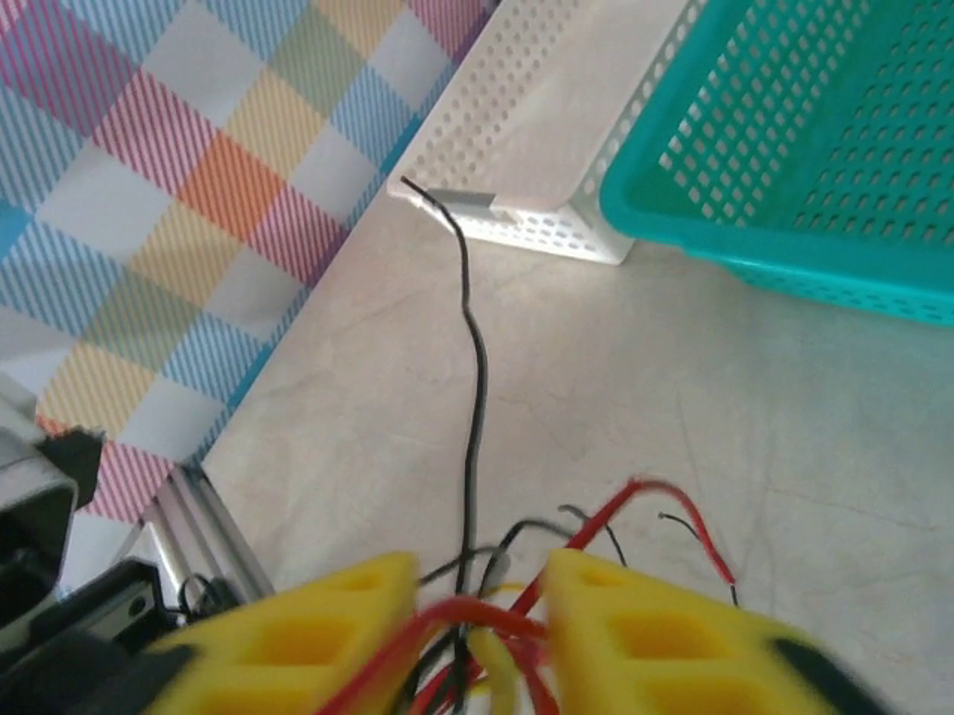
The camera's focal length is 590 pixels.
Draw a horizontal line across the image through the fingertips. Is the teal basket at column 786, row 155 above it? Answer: Yes.
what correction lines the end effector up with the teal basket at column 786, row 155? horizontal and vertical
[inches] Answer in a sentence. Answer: To aim the arm at the teal basket, jog it 7.2 in right and 1.2 in up.
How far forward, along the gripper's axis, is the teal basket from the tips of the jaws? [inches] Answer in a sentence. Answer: Ignoring sideways offset, the teal basket is ahead of the fingertips along the gripper's pointing direction by 11.5 in.
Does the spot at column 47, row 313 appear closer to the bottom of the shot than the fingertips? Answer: No.
